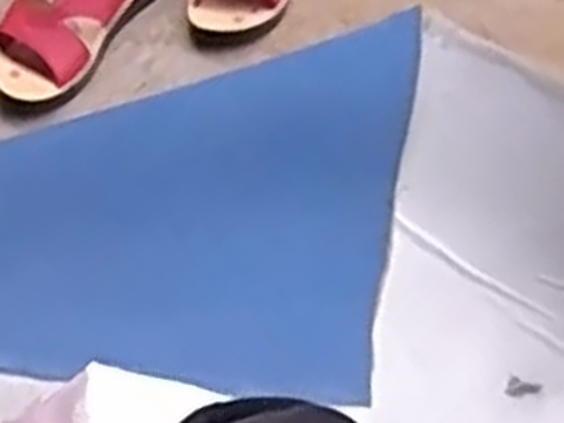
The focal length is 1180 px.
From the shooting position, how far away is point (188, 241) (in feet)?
3.064

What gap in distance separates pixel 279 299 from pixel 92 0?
0.324 m

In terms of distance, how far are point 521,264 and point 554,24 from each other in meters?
0.278

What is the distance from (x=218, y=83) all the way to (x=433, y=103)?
0.176 meters

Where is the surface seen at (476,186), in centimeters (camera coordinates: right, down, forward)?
(15.4, -1.9, 93.8)

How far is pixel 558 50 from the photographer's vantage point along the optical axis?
41.96 inches

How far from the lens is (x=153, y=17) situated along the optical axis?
109.5cm

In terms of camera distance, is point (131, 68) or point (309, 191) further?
point (131, 68)

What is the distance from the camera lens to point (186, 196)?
0.946 meters

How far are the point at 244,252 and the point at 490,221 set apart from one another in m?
0.194

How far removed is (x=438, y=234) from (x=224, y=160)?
0.597 feet

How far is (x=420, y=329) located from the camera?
2.975 ft

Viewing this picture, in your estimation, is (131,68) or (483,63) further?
(131,68)

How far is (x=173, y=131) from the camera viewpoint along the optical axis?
0.958 meters

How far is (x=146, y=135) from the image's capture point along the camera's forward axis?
95.4 cm

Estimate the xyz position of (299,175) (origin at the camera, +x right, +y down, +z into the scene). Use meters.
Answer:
(0.014, -0.029, 0.957)

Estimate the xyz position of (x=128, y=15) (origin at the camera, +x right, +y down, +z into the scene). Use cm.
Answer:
(-13.9, -17.7, 107.7)

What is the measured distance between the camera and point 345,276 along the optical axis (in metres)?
0.928

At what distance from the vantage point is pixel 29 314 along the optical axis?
0.906m

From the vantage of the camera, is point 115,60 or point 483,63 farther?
point 115,60

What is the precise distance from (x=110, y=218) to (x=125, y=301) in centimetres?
6.9
